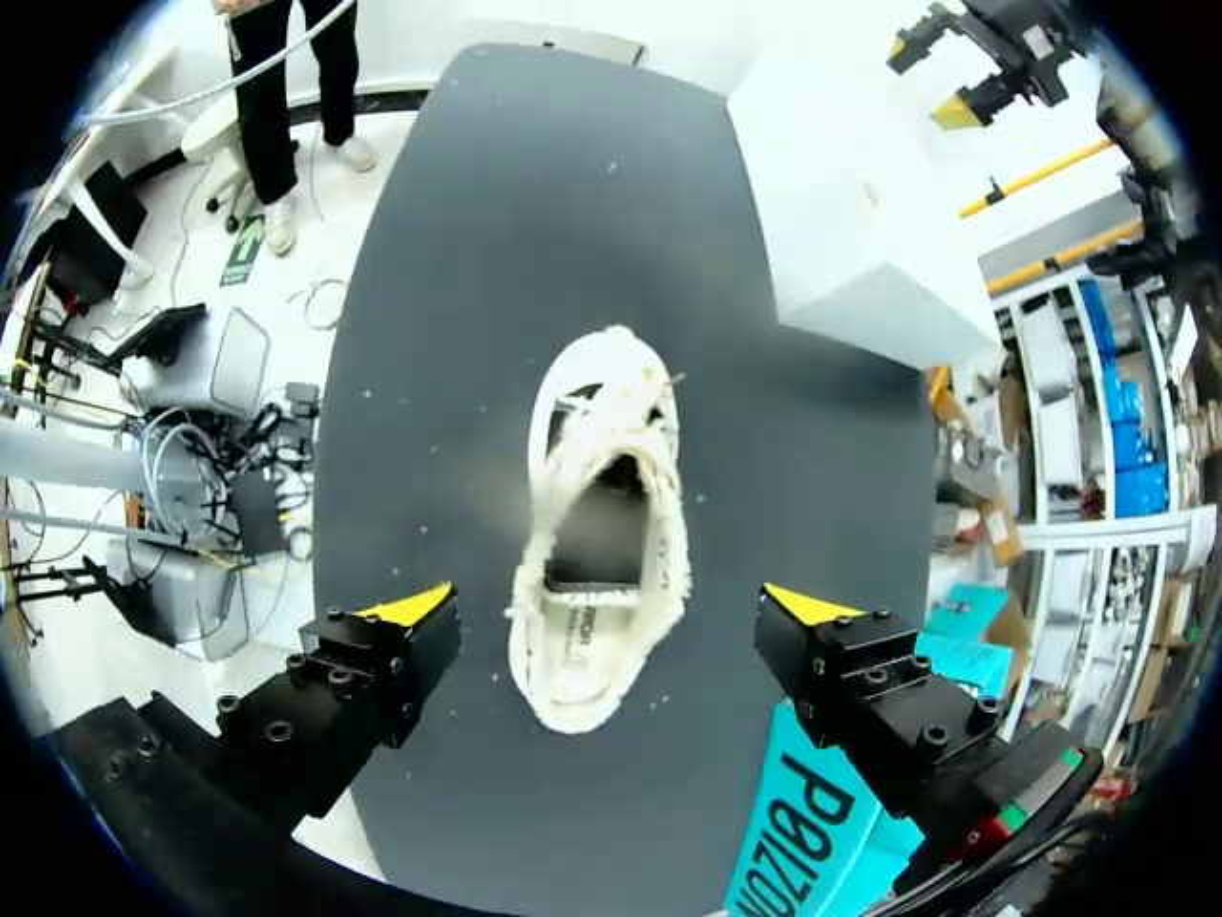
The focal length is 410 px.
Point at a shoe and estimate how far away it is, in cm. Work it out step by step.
Pixel: (604, 574)
Edge pixels: (534, 523), (686, 540)
Size in pixels = sqrt((686 - 534)^2 + (540 - 523)^2) = 153 px
Real size: about 7.6 cm
Distance = focal length * real size / size in pixels = 410 * 7.6 / 153 = 20.4 cm
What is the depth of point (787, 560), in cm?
33.3
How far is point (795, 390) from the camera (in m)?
0.355
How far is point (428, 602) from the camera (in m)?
0.094
